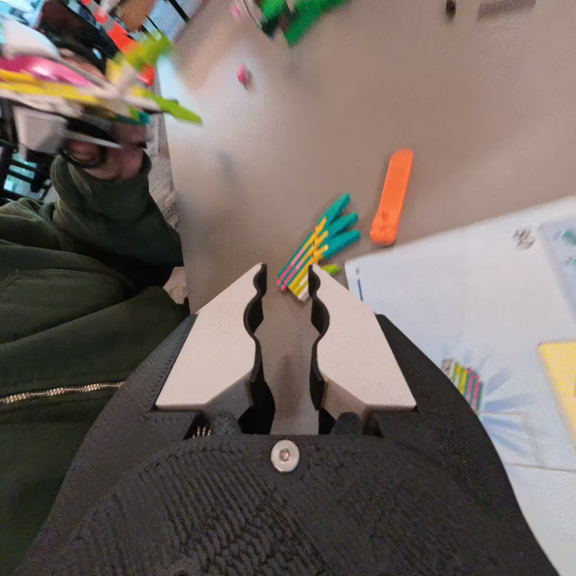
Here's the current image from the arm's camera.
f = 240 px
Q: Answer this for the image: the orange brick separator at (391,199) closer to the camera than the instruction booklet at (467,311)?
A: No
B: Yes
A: A
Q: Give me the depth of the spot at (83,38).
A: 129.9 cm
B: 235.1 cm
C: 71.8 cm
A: B
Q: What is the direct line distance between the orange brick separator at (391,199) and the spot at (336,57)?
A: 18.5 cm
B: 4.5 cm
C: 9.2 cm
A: A
